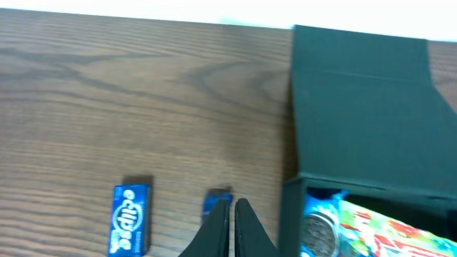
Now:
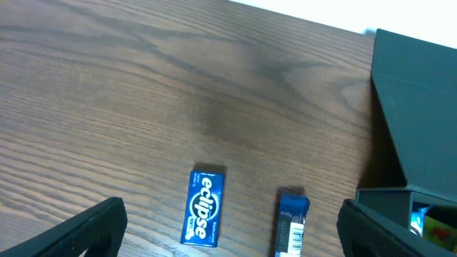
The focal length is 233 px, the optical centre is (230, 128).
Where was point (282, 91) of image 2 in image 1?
[203, 94]
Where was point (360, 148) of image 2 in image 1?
[285, 138]
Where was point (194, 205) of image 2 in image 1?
[117, 218]
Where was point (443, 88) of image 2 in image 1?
[361, 67]
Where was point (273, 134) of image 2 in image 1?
[198, 138]
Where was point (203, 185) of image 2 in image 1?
[126, 198]
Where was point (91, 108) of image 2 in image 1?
[20, 141]
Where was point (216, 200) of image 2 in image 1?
[139, 210]
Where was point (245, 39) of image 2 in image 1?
[165, 52]
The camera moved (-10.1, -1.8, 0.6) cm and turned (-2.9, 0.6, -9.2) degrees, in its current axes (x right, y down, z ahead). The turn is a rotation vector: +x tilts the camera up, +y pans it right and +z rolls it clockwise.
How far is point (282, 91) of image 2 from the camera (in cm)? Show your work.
Same point in image 1: (203, 94)
Lens distortion: small
With the camera's turn undone = (203, 94) rotated by (2.9, -0.6, 9.2) degrees = (207, 78)
Disparity in x = 207 - 282 = -75 px
Pixels from centre = 207 - 230 = -23 px
Depth = (focal length × move right - pixels from centre × move ahead) / disparity = (233 × (-10.1) - (-23) × 0.6) / (-75) = (-2353.3 - (-13.8)) / (-75) = -2339.5 / (-75) = 31.2 cm
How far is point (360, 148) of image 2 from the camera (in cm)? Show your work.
Same point in image 1: (285, 138)
Lens distortion: small
With the camera's turn undone = (285, 138) rotated by (2.9, -0.6, 9.2) degrees = (281, 135)
Disparity in x = 281 - 360 = -79 px
Pixels from centre = 281 - 230 = 51 px
Depth = (focal length × move right - pixels from centre × move ahead) / disparity = (233 × (-10.1) - 51 × 0.6) / (-79) = (-2353.3 - 30.6) / (-79) = -2383.9 / (-79) = 30.2 cm
